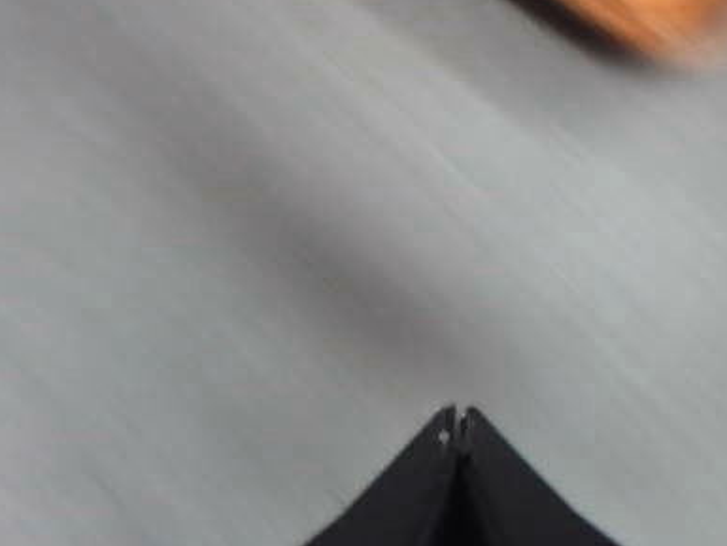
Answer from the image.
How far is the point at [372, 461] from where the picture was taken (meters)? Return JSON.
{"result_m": 0.418}

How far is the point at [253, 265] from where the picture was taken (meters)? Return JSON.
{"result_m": 0.478}

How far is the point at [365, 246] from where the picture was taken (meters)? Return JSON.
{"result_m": 0.468}

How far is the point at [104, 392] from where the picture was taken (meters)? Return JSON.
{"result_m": 0.465}

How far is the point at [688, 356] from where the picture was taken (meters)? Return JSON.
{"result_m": 0.405}

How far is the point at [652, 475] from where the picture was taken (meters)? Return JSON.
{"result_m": 0.386}

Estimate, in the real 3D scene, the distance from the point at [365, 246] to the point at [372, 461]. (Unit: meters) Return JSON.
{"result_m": 0.117}

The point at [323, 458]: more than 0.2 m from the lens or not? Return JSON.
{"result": true}

